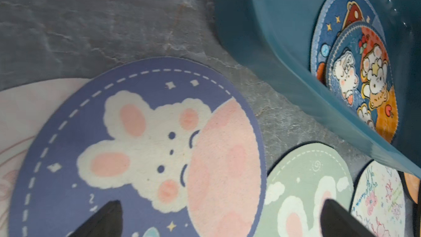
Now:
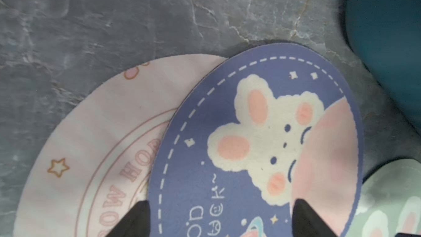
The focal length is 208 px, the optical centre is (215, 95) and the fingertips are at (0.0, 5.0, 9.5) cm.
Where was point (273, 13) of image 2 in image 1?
[141, 30]
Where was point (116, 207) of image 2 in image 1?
out of view
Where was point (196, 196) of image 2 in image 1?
[71, 221]
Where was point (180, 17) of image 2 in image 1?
[29, 46]
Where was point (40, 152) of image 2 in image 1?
out of view
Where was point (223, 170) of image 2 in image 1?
[101, 188]
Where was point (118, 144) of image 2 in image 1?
out of view
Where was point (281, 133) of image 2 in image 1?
[165, 141]
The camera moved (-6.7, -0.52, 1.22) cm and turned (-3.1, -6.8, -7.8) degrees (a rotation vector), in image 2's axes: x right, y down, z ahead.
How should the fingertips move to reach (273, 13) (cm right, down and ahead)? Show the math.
Same point in image 1: (141, 30)
Lens distortion: small
Without the rotation = (141, 30) rotated by (3.1, 6.8, 7.8) degrees = (177, 12)
Parallax in x = 177 - 273 = -96 px
Pixels from centre = 177 - 215 = -38 px
Depth = (focal length * move right - pixels from centre * move ahead) / parallax = (208 * (-6.7) - (-38) * 1.22) / (-96) = (-1393.6 - (-46.36)) / (-96) = -1347.24 / (-96) = 14.0 cm
Right of the camera ~ 3.9 cm
Down from the camera ~ -5.2 cm
From the fingertips = (right, down, depth) - fingertips = (3.9, -5.2, 14.0) - (0.0, 5.0, 9.5) = (3.9, -10.2, 4.5) cm
Is that point where the fingertips would close? no
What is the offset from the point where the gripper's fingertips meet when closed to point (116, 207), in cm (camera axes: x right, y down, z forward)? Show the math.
Same point in image 1: out of view, so can't triangulate
Depth by eye ~ 11.2 cm
Right of the camera ~ -5.3 cm
Down from the camera ~ 5.7 cm
From the fingertips = (right, down, depth) - fingertips = (-5.3, 5.7, 11.2) - (0.0, 5.0, 9.5) = (-5.3, 0.7, 1.7) cm
Is that point where the fingertips would close? no
